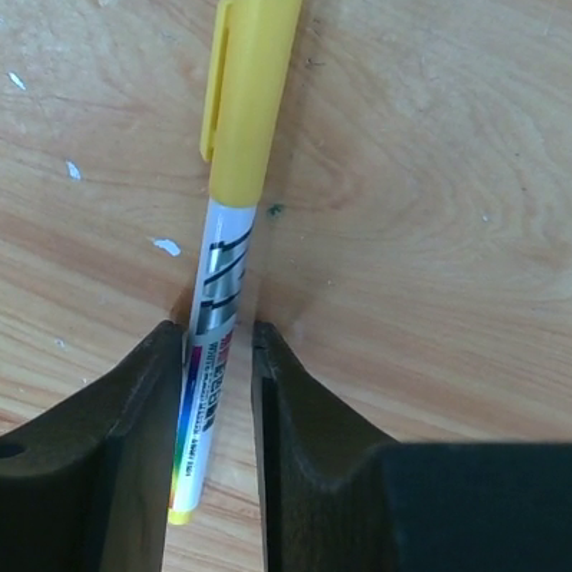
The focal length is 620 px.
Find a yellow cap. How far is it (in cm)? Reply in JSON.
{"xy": [257, 15], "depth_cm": 10.8}
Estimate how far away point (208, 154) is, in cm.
12.7
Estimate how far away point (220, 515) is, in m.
0.183
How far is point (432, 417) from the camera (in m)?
0.160
